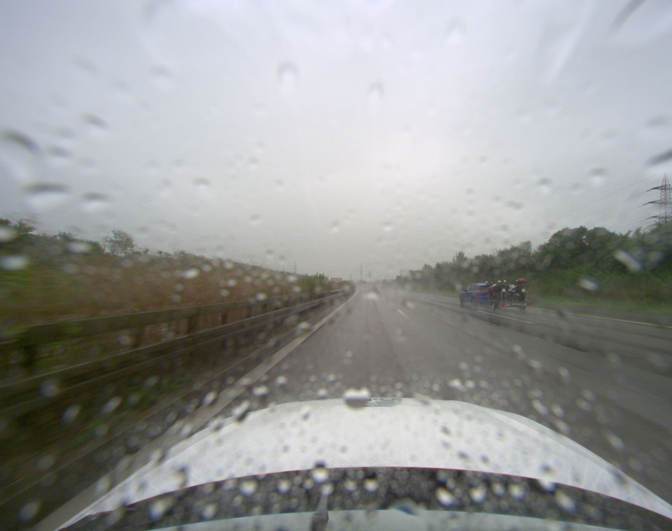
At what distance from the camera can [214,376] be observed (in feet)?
16.4

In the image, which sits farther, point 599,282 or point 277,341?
point 599,282

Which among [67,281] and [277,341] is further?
[277,341]

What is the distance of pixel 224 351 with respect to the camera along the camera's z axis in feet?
22.4

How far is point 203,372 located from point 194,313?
1.11 meters

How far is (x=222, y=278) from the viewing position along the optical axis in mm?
8068

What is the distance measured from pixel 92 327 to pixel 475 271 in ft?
191

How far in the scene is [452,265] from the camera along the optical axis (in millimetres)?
71027

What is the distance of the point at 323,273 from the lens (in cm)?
2078

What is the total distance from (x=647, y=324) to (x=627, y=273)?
17.6 metres

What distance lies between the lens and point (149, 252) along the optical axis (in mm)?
5703

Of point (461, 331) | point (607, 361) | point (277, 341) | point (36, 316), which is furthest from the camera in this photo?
point (461, 331)

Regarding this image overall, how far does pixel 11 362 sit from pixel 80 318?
65 cm

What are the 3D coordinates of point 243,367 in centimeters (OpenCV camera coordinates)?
(-165, 186, 563)

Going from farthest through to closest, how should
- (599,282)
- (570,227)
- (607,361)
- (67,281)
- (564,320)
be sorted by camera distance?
(570,227) > (599,282) > (564,320) > (607,361) > (67,281)

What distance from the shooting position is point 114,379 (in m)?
3.64

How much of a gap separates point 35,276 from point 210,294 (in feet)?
11.6

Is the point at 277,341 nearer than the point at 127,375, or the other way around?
the point at 127,375

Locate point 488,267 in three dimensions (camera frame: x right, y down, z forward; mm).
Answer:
(26011, 319, 48725)

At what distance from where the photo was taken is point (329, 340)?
843cm

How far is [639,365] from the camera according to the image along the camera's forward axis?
4.80m

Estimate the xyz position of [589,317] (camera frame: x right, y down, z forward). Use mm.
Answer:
(10323, 2096, 11132)

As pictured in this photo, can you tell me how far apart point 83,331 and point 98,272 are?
91 cm
